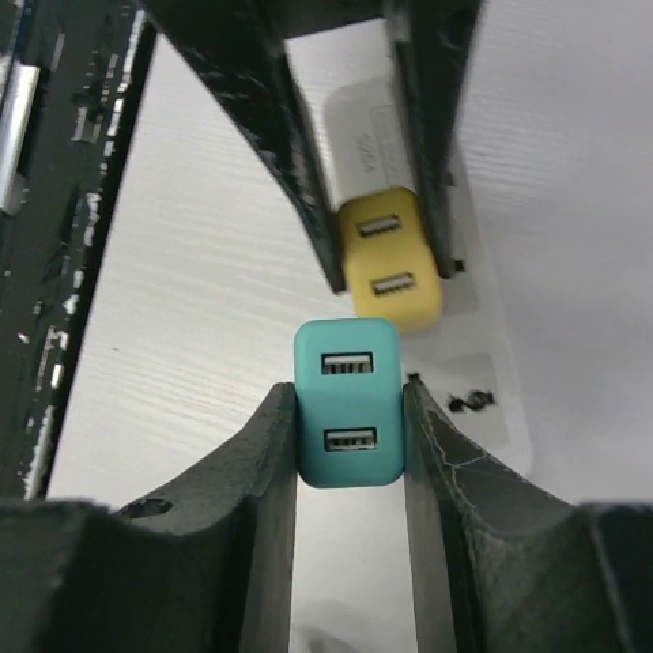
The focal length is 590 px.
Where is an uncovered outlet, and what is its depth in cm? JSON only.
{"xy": [472, 399], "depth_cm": 24.0}
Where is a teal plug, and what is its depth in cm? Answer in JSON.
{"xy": [347, 422], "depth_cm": 13.6}
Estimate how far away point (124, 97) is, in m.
0.271
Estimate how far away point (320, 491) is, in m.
0.250
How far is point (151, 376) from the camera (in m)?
0.265
